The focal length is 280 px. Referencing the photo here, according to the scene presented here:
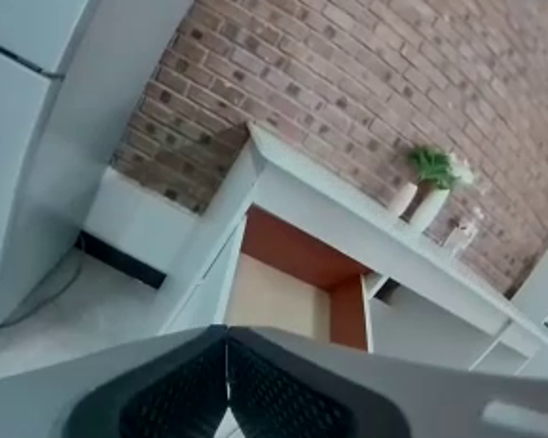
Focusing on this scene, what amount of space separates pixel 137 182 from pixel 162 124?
236 mm

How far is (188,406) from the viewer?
0.088 metres

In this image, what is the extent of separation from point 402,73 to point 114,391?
45.14 inches

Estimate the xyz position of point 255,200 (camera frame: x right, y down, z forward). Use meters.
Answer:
(-0.030, -0.030, 0.459)

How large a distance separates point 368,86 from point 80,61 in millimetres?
896

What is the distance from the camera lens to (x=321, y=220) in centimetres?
48.5

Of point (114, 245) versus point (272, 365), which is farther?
point (114, 245)

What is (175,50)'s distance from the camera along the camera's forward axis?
2.558 ft

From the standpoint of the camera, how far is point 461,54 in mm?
921

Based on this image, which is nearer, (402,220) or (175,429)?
(175,429)

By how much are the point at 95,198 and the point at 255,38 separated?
2.599ft

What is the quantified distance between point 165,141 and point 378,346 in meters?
1.098

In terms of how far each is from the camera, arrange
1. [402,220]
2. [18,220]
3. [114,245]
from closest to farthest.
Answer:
[18,220] < [114,245] < [402,220]

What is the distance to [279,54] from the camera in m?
0.839

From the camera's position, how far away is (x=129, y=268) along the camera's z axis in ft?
3.353

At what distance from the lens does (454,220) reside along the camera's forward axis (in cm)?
121.9

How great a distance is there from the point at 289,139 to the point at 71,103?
71.2 centimetres

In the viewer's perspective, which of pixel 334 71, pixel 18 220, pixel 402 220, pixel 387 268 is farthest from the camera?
pixel 402 220

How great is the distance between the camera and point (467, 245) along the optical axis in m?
1.200

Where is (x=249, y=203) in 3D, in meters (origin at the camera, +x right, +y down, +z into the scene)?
(-0.039, -0.024, 0.461)

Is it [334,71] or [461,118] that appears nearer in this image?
[334,71]

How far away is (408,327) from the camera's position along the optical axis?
39.55 inches

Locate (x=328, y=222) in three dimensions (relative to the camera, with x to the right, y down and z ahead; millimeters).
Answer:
(93, 7, 487)
